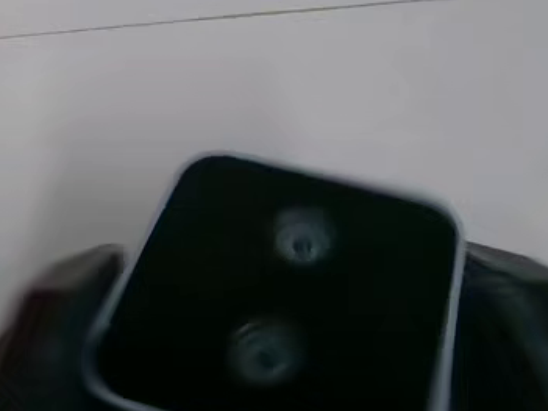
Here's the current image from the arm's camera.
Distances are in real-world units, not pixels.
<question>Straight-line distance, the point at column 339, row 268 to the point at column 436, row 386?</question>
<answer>About 0.7 inches</answer>
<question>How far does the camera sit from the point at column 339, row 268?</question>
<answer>About 3.3 inches</answer>
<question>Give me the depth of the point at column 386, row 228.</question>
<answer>About 3.4 inches</answer>
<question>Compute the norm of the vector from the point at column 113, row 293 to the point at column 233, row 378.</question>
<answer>About 0.8 inches</answer>
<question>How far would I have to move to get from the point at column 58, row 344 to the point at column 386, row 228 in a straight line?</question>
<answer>About 1.8 inches</answer>
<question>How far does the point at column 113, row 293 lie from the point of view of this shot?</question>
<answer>About 3.2 inches</answer>
